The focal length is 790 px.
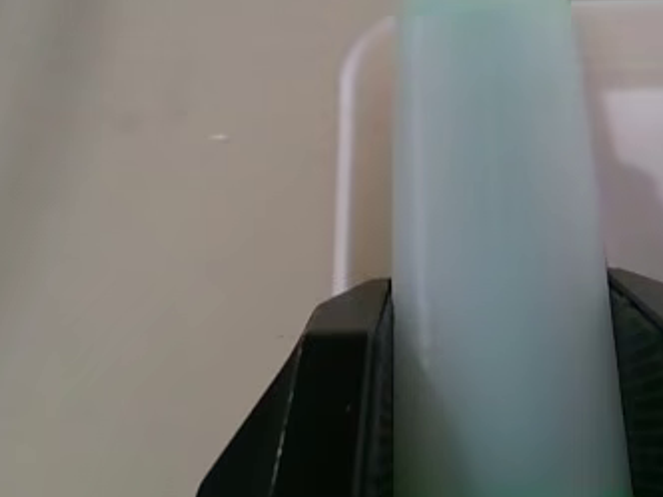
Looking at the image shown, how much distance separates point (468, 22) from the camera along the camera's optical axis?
10.5cm

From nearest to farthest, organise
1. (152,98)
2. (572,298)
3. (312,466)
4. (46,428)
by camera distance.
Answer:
1. (312,466)
2. (572,298)
3. (46,428)
4. (152,98)

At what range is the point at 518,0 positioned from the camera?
0.344 feet

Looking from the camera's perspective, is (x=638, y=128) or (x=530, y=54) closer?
(x=530, y=54)

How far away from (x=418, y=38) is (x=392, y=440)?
54 millimetres

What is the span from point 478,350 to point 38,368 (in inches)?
3.17

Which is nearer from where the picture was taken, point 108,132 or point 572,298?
point 572,298

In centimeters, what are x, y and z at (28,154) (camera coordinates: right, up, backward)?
(-5.8, 1.8, -16.1)

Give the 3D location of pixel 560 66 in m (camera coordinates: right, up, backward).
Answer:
(0.030, 0.024, -0.100)

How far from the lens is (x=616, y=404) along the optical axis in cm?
8.0

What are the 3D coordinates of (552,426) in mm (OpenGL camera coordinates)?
(23, -19, -80)

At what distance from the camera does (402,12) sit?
0.359 ft

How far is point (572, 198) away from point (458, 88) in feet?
0.070

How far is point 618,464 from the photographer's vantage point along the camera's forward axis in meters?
0.078

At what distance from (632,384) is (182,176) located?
97 millimetres

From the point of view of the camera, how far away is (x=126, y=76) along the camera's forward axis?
16.8cm

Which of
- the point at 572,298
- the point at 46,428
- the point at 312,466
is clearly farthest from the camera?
the point at 46,428

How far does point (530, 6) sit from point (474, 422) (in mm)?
57

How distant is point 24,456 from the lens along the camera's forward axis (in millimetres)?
126

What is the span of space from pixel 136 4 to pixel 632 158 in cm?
11.3

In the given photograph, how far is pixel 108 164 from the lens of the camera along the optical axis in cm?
15.5

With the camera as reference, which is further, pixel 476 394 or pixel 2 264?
pixel 2 264

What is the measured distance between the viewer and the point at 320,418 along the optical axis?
2.68 inches
